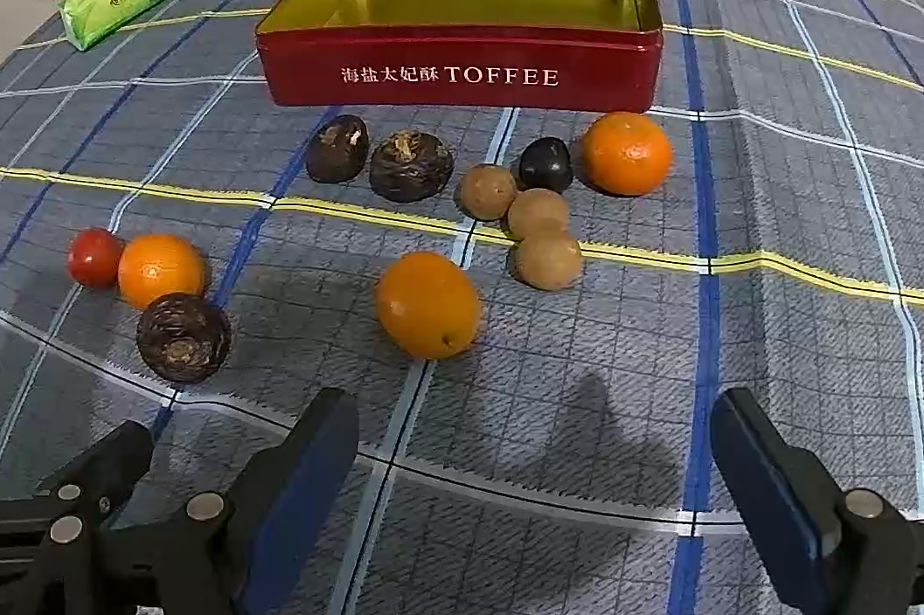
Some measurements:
If the robot finishes with the tangerine at (156, 263) and moves on to the orange at (424, 299), is its sideways motion in the image to the right or left?
Answer: right
Would cropping away the left half of this picture keep the tangerine at (156, 263) in view?
Answer: no
If you tore the picture into two strips with a vertical tear separating the dark round fruit at (181, 335) from the orange at (424, 299), which strip would the dark round fruit at (181, 335) be on, the right or left strip?
Answer: left
Looking from the camera, on which side of the dark round fruit at (181, 335) would you find the small dark fruit at (545, 165), left or right?
Answer: right
